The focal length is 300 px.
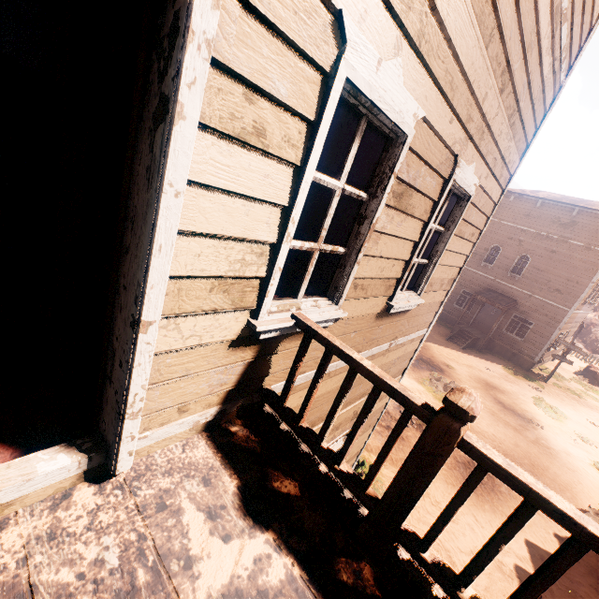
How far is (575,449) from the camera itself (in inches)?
538

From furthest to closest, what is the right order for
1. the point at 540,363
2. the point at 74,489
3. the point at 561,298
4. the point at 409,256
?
the point at 540,363 → the point at 561,298 → the point at 409,256 → the point at 74,489

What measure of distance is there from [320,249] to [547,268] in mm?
24862

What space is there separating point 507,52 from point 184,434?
401cm

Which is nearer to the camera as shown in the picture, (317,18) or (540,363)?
(317,18)

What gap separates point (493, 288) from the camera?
22.8 m

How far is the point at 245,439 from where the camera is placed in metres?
2.15

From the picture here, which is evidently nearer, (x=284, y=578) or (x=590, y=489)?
(x=284, y=578)

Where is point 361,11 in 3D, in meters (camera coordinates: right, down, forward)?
(0.29, -1.35, 1.41)

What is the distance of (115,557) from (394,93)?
2.81 m

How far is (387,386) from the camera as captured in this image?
166 cm

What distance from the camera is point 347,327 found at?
2986 mm

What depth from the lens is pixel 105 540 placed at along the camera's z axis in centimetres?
138

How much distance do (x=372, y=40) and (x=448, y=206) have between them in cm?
270

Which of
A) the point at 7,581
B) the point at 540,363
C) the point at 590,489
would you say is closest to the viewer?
the point at 7,581

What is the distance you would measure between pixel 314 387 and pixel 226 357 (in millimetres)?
628

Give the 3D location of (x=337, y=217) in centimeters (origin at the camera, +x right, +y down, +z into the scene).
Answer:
(84, -181, 661)

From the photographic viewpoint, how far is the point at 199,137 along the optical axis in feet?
3.87

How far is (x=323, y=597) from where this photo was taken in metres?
1.46

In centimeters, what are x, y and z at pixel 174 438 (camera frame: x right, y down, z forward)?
(-80, 89, 193)

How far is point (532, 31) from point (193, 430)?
4.45 m

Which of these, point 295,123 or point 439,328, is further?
point 439,328

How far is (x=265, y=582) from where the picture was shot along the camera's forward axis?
1439 mm
